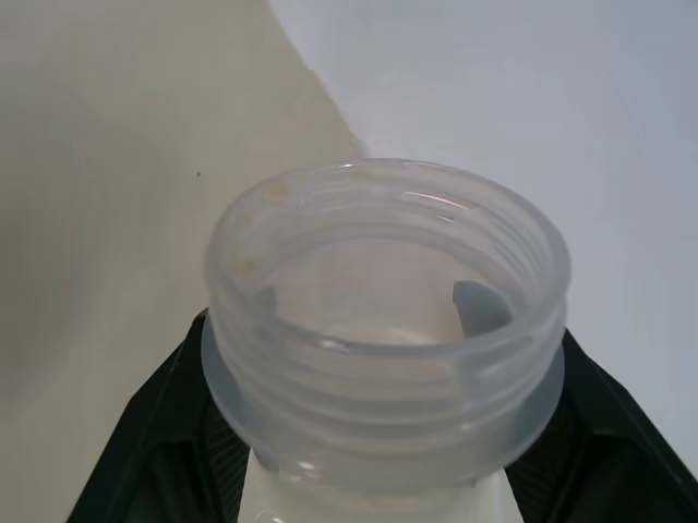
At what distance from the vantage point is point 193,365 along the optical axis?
0.214 feet

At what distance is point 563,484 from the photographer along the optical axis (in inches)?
2.50

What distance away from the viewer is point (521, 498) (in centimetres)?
7.2

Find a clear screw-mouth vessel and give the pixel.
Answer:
(388, 327)

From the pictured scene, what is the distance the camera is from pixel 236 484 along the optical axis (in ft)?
0.223

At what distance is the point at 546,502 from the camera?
0.067 m

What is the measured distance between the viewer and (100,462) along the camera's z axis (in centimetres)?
5.8

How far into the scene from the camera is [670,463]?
59 millimetres
